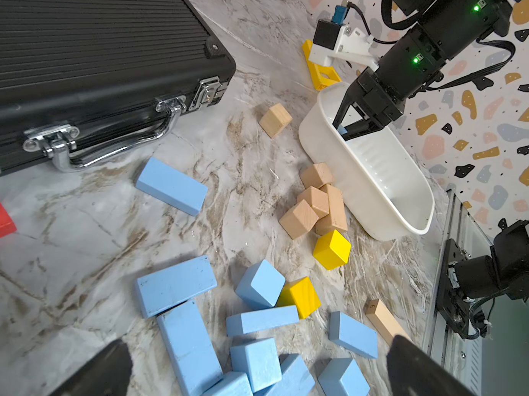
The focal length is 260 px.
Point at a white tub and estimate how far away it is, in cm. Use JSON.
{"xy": [391, 181], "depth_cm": 48.0}
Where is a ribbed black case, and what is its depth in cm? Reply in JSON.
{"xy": [27, 48], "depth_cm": 17.1}
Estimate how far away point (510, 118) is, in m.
0.59
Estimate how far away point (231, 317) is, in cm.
22.2
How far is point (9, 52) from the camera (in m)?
0.16
